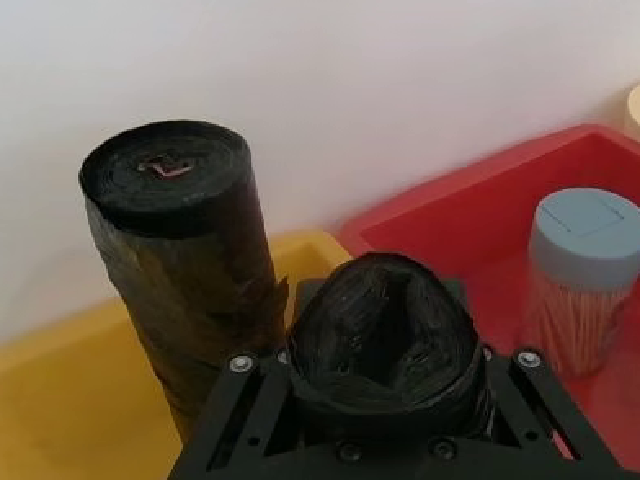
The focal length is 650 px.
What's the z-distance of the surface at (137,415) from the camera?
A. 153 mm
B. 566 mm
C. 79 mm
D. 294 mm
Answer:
D
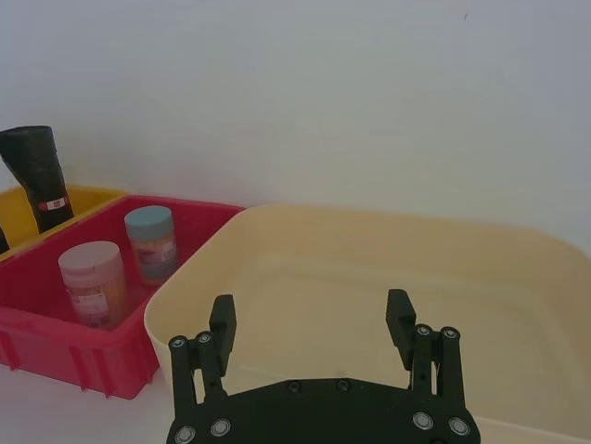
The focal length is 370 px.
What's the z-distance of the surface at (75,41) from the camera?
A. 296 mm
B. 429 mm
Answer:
B
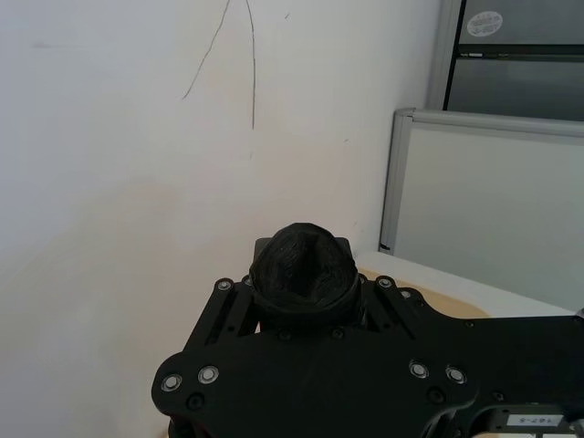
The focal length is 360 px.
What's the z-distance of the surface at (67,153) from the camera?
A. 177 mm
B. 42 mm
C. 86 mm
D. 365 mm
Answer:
A
